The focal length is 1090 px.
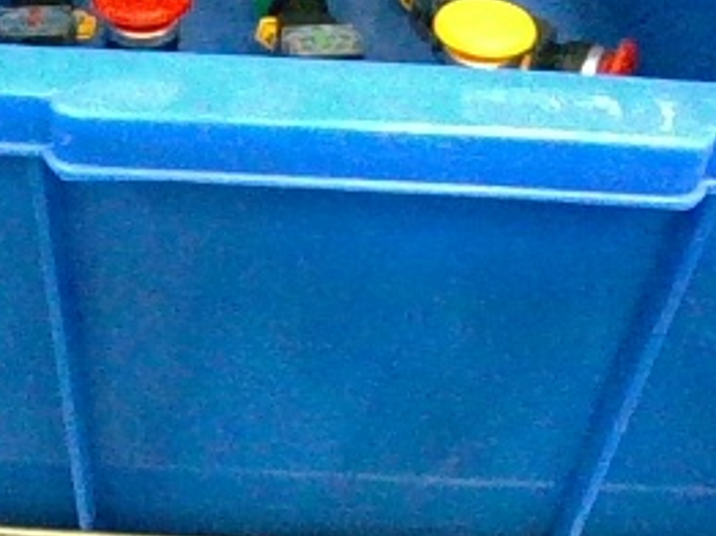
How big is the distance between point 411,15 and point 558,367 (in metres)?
0.339

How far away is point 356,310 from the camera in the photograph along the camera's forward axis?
240mm

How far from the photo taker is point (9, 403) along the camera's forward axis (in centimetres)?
26.2

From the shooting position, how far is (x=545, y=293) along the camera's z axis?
0.777ft

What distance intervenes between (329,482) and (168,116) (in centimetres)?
13.1

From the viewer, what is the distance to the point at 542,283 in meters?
0.234

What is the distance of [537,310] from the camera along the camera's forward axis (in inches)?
9.47

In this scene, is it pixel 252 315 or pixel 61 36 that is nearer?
pixel 252 315

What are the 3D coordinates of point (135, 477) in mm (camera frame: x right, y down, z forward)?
(-59, 56, 285)

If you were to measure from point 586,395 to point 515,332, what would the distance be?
24 millimetres

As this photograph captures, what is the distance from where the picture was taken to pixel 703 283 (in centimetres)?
23.5

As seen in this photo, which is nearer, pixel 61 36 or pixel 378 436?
pixel 378 436

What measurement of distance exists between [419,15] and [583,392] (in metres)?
0.328

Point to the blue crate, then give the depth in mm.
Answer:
[323,140], 192 mm

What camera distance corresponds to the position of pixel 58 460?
281 mm

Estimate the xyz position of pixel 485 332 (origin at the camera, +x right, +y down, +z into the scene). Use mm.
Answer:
(28, 14, 246)

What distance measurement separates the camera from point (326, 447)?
276 millimetres
